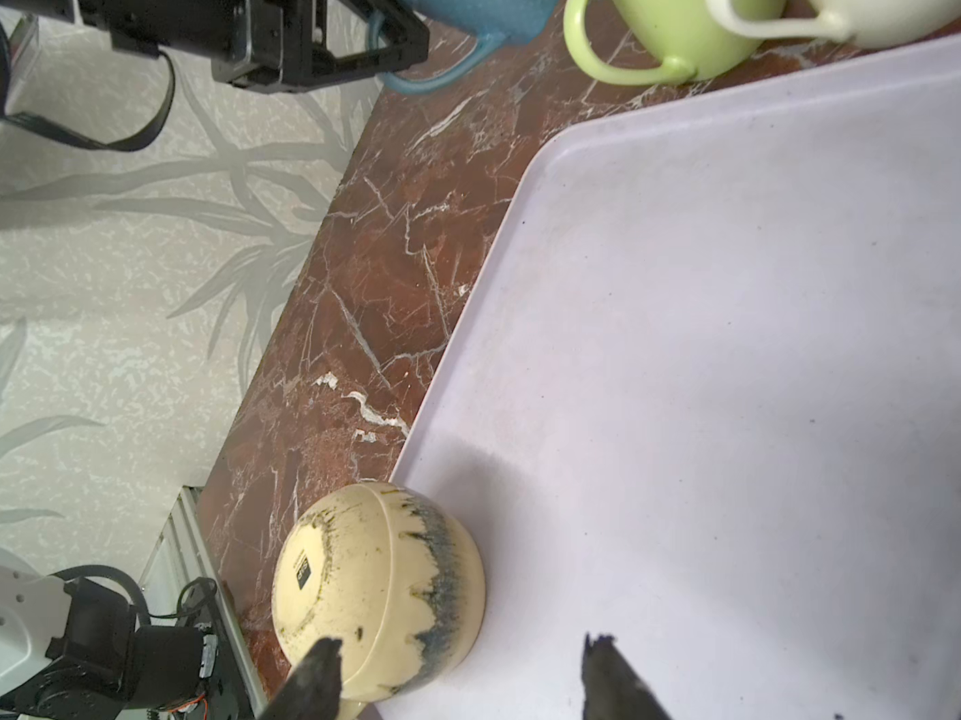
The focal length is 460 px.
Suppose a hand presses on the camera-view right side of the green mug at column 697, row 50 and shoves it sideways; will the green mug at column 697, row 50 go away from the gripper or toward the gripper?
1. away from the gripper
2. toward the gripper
2. toward the gripper
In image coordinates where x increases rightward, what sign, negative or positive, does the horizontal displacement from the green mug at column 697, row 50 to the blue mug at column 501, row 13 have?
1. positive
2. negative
2. negative
